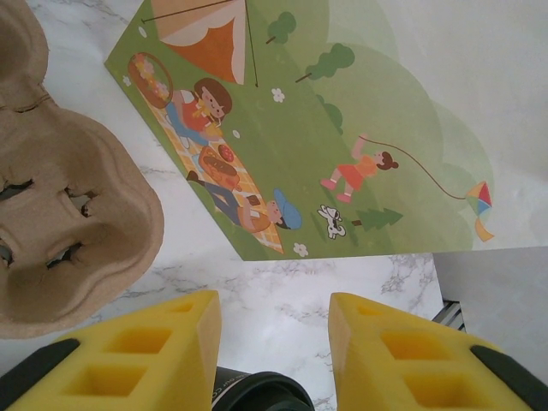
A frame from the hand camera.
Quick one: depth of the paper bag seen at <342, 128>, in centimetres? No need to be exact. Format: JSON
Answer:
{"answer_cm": 18}
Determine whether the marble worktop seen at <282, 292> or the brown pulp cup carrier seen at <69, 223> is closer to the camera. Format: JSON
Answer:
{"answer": "brown pulp cup carrier"}
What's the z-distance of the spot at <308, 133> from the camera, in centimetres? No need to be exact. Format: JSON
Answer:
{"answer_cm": 20}
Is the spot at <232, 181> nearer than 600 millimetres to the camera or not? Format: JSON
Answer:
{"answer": true}
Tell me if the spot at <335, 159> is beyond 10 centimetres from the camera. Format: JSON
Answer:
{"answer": true}
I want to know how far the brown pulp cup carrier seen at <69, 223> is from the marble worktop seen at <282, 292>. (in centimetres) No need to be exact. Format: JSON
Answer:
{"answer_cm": 22}
